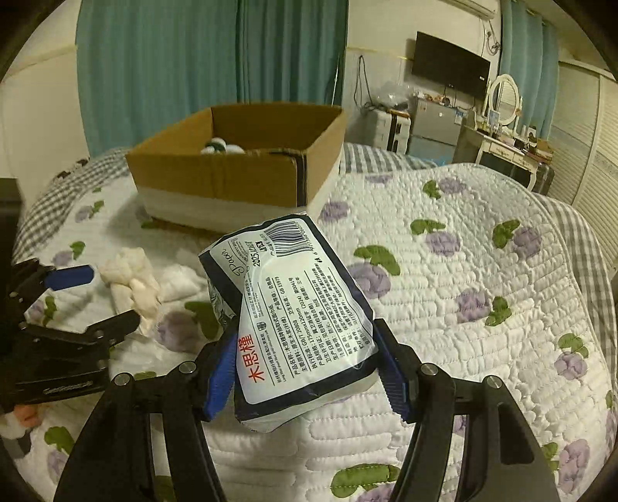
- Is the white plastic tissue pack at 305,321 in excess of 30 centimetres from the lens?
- No
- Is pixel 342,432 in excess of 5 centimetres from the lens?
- Yes
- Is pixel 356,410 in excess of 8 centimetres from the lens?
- Yes
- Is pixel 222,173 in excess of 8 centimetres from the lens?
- Yes
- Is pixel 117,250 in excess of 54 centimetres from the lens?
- No
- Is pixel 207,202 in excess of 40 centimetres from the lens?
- No
